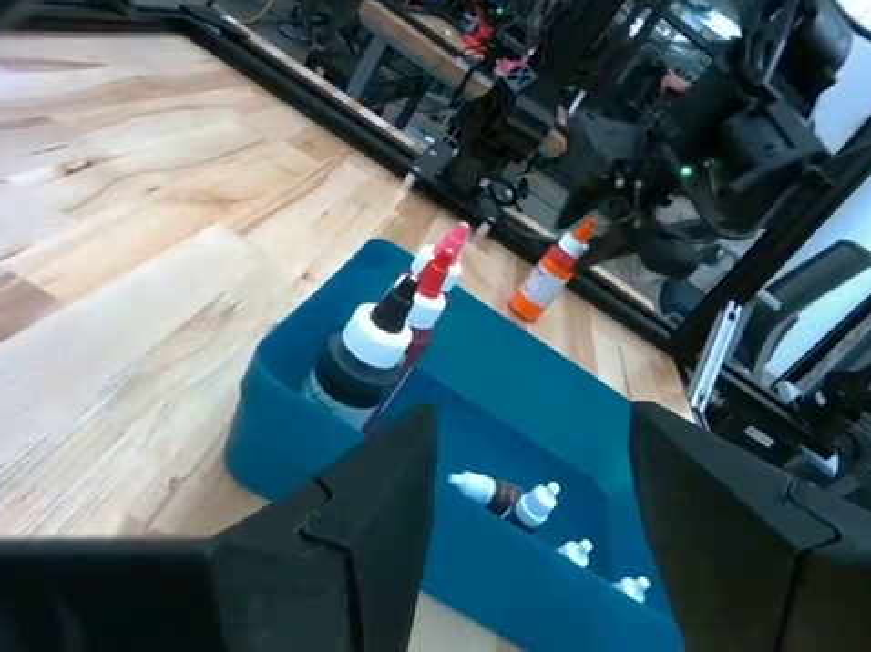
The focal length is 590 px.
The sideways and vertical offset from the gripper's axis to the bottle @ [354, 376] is 0.066 m to the left and 0.049 m down.
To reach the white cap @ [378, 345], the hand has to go left.
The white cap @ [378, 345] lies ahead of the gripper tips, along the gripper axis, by 0.136 m.
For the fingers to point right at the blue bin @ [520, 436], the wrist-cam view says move down.
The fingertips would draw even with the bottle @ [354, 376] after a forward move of 0.133 m.
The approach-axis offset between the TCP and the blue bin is 0.289 m.
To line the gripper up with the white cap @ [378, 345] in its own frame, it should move 0.056 m to the left and 0.036 m down.
